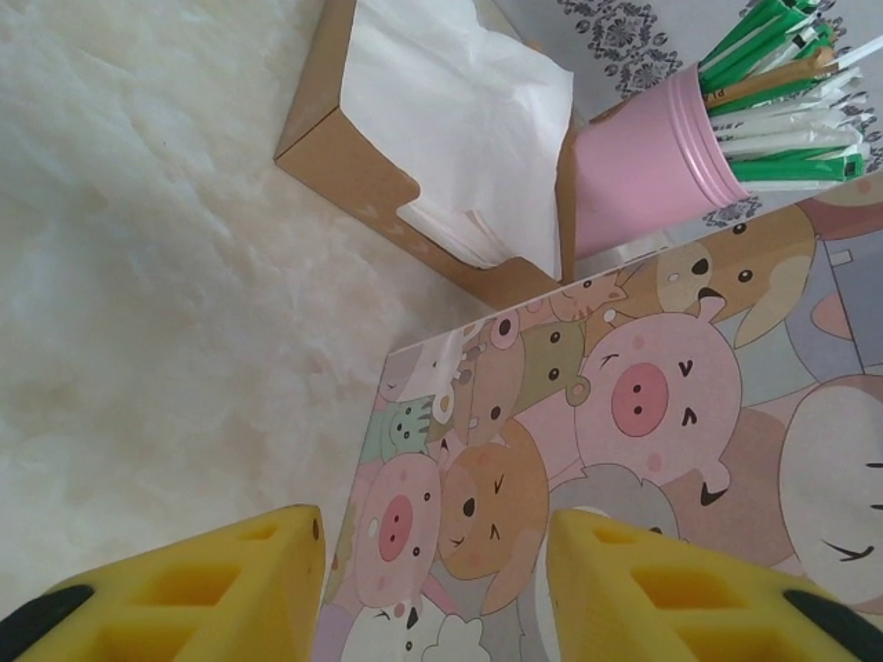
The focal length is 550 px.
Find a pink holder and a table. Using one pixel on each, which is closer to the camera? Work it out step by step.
Pink holder: at (642, 173), depth ≈ 40.1 cm
Table: at (138, 276), depth ≈ 22.8 cm
Depths: 22.8 < 40.1
Closer: table
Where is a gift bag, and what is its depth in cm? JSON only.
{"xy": [621, 455], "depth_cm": 17.6}
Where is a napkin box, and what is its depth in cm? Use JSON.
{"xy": [345, 152], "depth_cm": 27.6}
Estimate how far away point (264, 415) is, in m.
0.252
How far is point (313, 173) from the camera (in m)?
0.293
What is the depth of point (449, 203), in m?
0.320
